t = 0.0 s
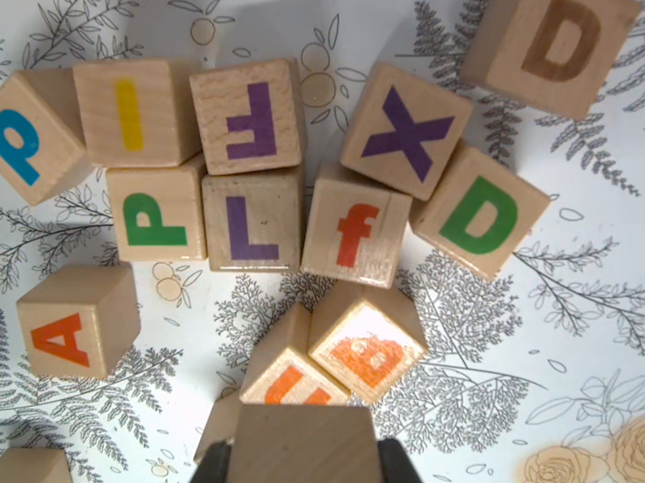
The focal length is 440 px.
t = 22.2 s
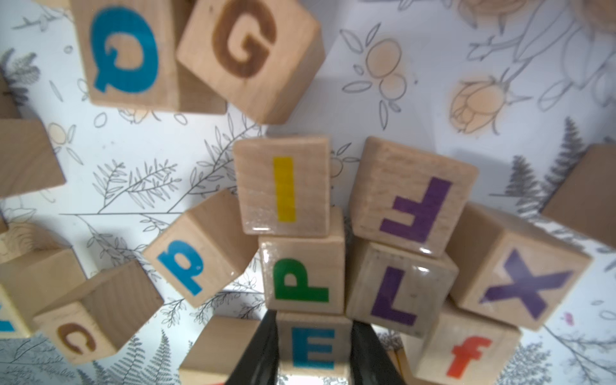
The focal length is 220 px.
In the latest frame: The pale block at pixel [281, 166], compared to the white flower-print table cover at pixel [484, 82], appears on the left side in the image.
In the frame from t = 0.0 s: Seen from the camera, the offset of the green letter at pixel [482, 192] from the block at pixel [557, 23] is 13mm to the left, 40mm down and 15mm forward.
